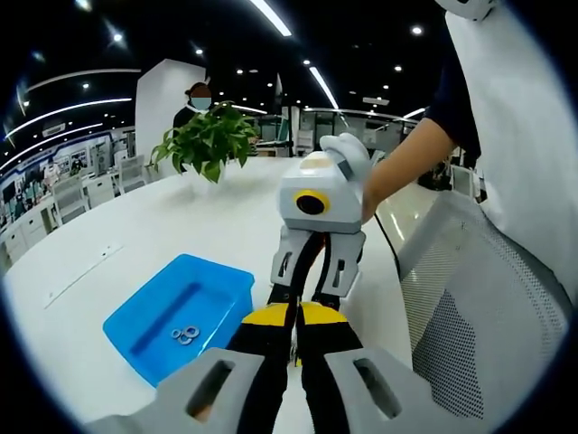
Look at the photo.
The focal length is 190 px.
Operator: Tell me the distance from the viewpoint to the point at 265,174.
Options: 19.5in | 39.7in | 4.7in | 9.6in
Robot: 39.7in
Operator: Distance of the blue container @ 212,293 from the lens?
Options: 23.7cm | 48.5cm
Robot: 23.7cm
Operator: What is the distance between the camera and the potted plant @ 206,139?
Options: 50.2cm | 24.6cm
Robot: 50.2cm
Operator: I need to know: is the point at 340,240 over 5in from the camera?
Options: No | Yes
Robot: Yes
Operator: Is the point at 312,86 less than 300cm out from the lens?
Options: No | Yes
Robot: No
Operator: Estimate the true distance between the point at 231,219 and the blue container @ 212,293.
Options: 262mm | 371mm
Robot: 262mm
